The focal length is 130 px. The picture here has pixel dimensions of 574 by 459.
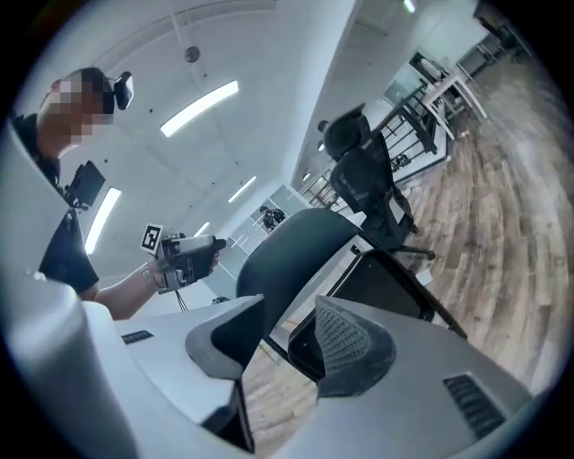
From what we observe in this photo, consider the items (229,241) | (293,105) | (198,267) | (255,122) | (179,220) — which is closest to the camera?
(198,267)

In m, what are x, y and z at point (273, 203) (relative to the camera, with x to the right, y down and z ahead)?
(-0.644, -0.993, 5.030)

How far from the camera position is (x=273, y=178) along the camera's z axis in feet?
16.66

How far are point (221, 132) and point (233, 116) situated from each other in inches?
17.94

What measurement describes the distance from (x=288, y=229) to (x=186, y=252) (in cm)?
27.7

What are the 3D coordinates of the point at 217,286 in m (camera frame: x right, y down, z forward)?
(-2.744, 2.162, 4.537)

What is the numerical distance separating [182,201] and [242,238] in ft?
7.77

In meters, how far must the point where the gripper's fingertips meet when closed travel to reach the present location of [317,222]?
0.32

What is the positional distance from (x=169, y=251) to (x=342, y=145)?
723 millimetres

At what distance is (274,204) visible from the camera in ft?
16.52

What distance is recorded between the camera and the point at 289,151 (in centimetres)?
386.4

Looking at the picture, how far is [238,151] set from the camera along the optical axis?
3460 millimetres

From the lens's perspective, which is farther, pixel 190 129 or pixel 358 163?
pixel 190 129

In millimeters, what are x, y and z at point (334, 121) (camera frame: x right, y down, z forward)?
(179, -440, 452)

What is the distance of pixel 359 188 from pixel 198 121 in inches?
121.65

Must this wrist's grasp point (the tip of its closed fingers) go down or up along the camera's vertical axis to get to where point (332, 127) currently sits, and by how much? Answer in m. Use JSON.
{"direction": "up", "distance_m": 0.475}

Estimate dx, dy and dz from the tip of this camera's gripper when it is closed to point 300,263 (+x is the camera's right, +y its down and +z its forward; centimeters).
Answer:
(3.5, 4.5, 27.7)

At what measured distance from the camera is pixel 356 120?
1.495 ft

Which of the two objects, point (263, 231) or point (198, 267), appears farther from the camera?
point (263, 231)

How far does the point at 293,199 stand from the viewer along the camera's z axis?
201.47 inches

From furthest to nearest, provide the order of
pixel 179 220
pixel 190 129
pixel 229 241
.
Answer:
pixel 229 241 > pixel 179 220 > pixel 190 129

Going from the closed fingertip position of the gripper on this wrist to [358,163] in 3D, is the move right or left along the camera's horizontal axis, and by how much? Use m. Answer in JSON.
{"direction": "right", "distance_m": 0.339}

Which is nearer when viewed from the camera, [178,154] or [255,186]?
[178,154]

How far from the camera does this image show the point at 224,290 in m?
4.55

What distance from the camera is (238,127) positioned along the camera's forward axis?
2.75 meters

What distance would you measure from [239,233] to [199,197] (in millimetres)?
1848

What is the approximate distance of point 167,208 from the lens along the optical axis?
2835mm
